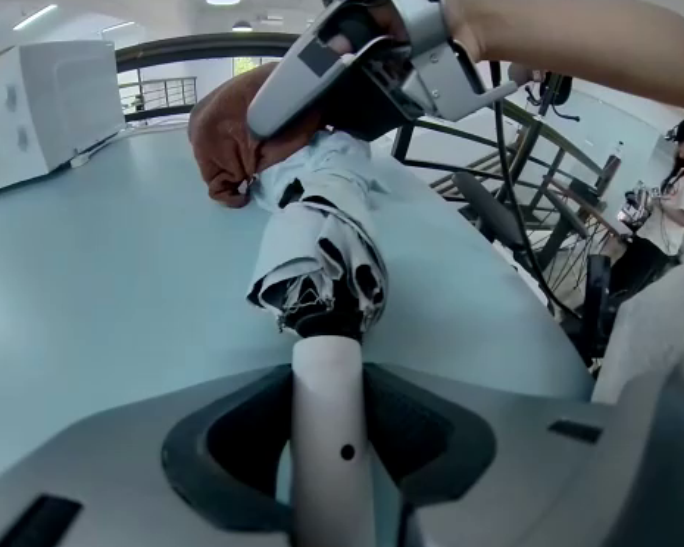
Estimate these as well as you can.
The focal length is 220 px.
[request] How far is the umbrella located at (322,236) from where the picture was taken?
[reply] That's 0.10 m.
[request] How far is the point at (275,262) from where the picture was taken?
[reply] That's 0.10 m.
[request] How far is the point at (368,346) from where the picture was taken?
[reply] That's 0.13 m.
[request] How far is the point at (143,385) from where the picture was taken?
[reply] That's 0.09 m.
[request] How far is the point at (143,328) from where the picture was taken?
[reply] That's 0.11 m.
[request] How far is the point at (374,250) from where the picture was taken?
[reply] That's 0.11 m.
